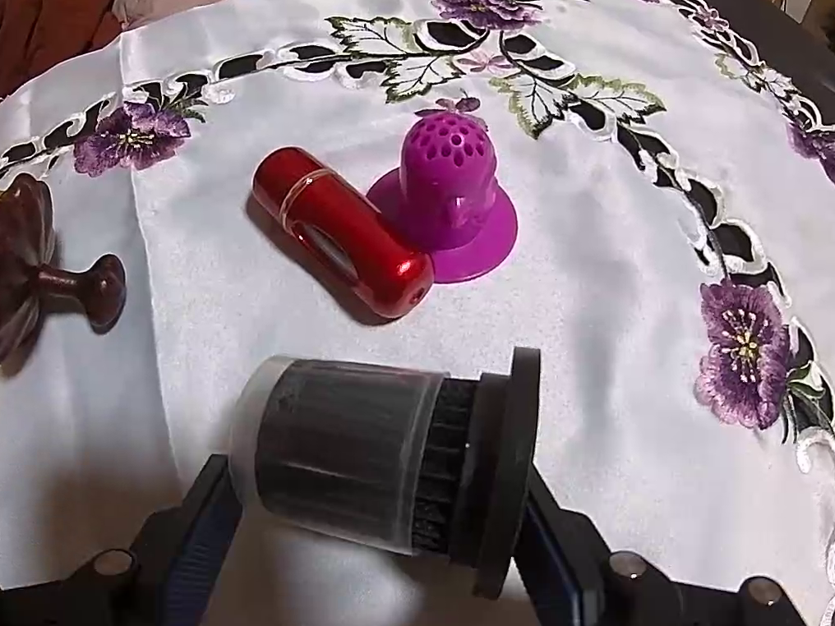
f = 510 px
Judging by depth from the camera, is the black brush at pixel (380, 442) closer or farther than the purple perforated cone at pixel (449, 191)?
closer
Does sliding the red capsule at pixel (339, 241) across to the black brush at pixel (380, 442) bring it closer to the camera or take it farther from the camera?
closer
vertically in the picture, does the black brush at pixel (380, 442) go down or up to reach the red capsule at pixel (339, 241)?
up
